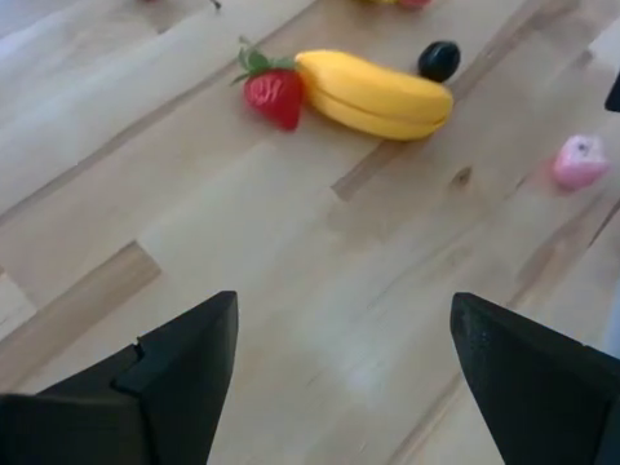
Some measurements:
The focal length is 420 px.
Depth estimate for the yellow banana at (376, 94), please.
1. 441 millimetres 2. 220 millimetres
2
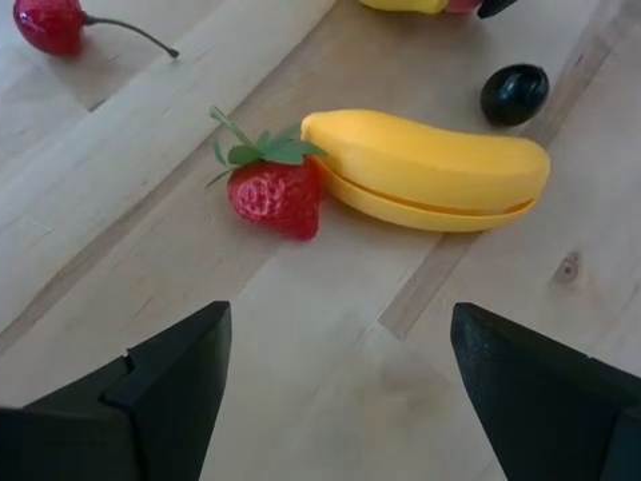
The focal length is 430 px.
Depth estimate for the cherry at (50, 20), please.
1. 73 millimetres 2. 149 millimetres 3. 104 millimetres
2
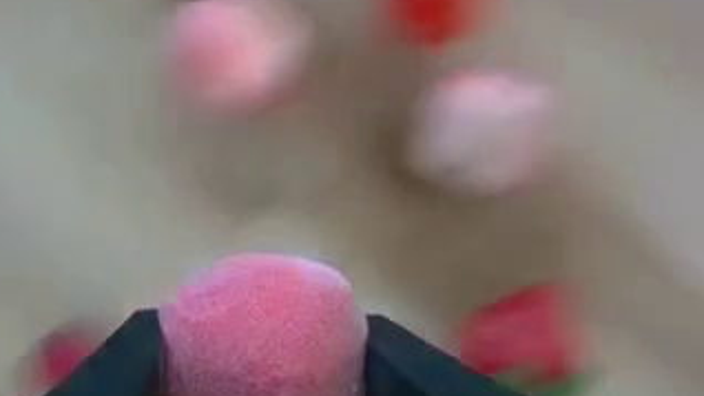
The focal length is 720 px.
Depth estimate for the pink berry at (260, 335), please.
1. 94 millimetres 2. 135 millimetres 3. 194 millimetres
1
